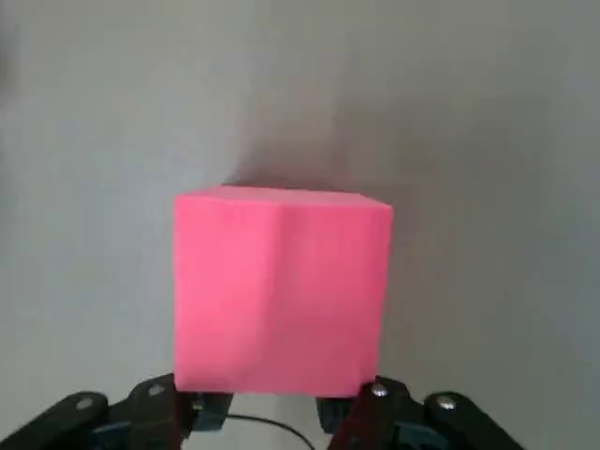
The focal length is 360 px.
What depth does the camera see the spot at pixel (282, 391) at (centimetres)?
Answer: 10.5 centimetres
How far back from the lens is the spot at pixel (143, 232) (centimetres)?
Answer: 16.3 centimetres
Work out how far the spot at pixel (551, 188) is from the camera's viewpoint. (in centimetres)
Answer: 16.5 centimetres
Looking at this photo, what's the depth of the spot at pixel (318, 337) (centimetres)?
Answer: 10.2 centimetres
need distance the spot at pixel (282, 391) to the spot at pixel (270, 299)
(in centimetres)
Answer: 2.8 centimetres
